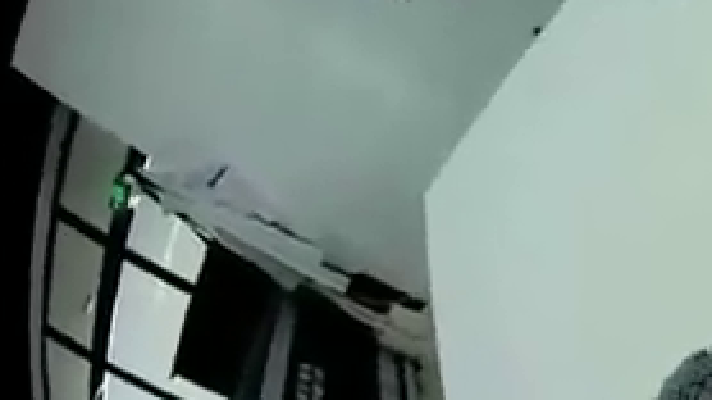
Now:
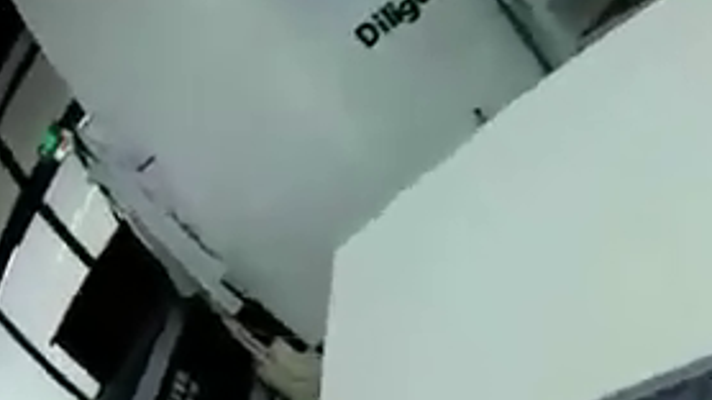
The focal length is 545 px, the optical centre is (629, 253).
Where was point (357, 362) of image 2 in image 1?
[467, 298]
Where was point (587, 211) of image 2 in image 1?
[687, 68]
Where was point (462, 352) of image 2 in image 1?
[581, 254]
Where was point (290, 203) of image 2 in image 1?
[371, 170]
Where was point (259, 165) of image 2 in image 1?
[331, 143]
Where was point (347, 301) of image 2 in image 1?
[444, 238]
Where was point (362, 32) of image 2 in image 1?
out of view
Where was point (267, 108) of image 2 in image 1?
[323, 87]
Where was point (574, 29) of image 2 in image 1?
out of view
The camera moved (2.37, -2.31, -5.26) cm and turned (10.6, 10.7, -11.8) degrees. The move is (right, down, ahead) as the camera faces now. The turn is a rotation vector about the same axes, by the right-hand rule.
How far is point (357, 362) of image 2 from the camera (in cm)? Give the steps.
Match in image 1: (467, 298)
Lens distortion: too large to triangulate
Depth by eye ≈ 48.2 cm
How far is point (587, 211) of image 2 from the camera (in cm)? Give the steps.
Match in image 1: (687, 68)
Lens distortion: too large to triangulate
Depth by eye ≈ 45.0 cm
